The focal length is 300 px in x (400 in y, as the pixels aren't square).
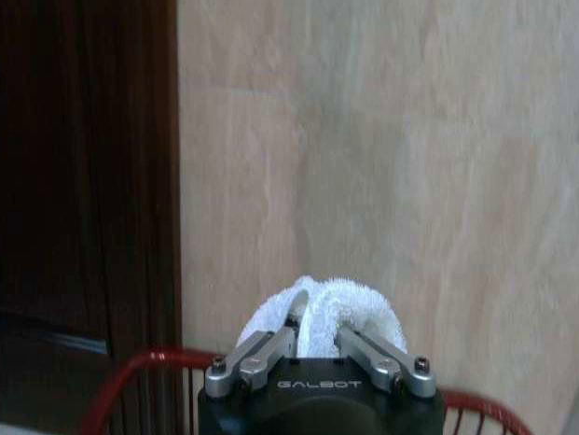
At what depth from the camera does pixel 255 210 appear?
357 mm

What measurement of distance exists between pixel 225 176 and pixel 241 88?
0.252 ft

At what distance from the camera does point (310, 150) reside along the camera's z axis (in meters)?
0.33

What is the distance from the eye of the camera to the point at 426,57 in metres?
0.30

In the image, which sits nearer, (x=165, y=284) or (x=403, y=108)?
(x=403, y=108)

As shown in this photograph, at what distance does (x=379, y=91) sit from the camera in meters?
0.31

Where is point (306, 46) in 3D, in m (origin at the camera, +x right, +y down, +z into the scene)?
(0.017, -0.131, 0.310)

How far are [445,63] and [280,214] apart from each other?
205 mm

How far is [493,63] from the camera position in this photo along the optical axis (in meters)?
0.29

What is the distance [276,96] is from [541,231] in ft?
0.99

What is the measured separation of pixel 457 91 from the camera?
29.8 centimetres

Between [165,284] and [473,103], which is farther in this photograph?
[165,284]

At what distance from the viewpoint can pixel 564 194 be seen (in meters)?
0.30

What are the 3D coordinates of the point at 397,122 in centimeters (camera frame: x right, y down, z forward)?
(11.1, -7.4, 31.4)

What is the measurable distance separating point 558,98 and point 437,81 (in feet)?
0.37

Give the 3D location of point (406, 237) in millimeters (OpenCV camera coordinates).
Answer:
(130, 17, 339)

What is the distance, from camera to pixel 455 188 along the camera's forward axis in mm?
319

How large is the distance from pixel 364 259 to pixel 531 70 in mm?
212

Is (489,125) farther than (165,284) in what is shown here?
No

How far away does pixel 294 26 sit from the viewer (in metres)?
0.31
